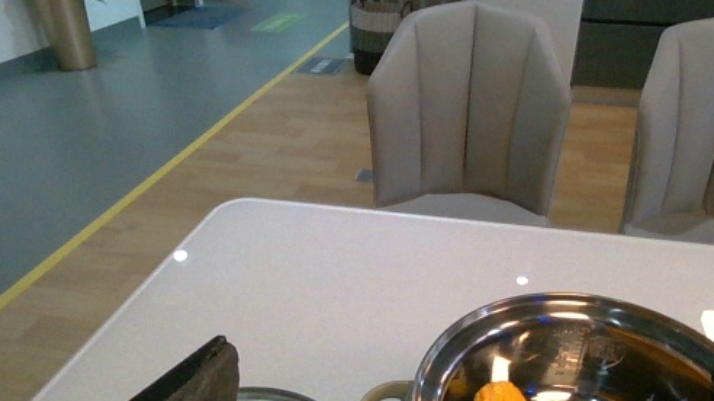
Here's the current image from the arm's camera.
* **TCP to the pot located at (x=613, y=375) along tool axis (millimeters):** 253
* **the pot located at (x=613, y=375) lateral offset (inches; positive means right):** 5
